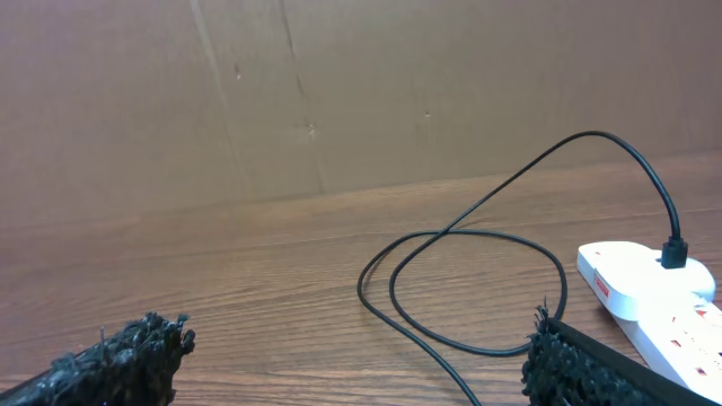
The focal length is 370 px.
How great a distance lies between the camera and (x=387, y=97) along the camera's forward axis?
56.7 cm

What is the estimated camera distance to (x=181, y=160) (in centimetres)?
65.4

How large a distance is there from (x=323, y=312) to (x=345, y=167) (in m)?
0.30

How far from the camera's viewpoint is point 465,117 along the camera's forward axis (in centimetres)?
56.7

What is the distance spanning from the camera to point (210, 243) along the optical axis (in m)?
0.56

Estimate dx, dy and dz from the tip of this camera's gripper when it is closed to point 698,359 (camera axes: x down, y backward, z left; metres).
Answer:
(0.068, -0.141, -0.221)

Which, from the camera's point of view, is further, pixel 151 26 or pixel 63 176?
pixel 63 176

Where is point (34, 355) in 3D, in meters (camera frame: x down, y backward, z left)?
(0.169, -0.397, 0.354)

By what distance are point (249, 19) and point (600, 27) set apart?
0.50 metres

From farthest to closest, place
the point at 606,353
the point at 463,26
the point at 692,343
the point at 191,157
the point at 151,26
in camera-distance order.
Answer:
1. the point at 191,157
2. the point at 151,26
3. the point at 463,26
4. the point at 692,343
5. the point at 606,353

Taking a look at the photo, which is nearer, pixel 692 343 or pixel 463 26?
pixel 692 343

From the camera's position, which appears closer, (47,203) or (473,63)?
(473,63)

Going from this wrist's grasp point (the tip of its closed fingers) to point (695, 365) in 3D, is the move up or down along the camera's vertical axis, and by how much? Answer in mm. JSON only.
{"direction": "down", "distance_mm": 71}

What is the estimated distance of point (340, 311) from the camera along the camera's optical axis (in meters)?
0.37

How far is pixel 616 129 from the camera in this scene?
0.55 metres

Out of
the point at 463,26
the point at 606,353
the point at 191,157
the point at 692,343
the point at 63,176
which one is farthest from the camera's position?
the point at 63,176

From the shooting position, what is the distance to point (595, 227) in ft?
1.39

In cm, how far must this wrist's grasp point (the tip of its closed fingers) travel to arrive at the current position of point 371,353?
24.5

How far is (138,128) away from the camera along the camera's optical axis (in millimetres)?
638

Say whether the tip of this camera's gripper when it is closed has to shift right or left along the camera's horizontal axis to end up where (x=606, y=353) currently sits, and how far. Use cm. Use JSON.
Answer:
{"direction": "right", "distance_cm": 4.9}

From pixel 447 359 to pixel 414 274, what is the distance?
0.384 feet

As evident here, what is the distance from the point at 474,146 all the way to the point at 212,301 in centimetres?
43.9

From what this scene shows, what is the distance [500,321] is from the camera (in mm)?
325

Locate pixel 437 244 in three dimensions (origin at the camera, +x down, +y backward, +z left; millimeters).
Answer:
(52, -449, -97)

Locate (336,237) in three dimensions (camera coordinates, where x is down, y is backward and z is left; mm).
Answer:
(50, -507, 29)

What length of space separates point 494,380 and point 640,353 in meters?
0.11

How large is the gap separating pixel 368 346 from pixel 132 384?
0.891 feet
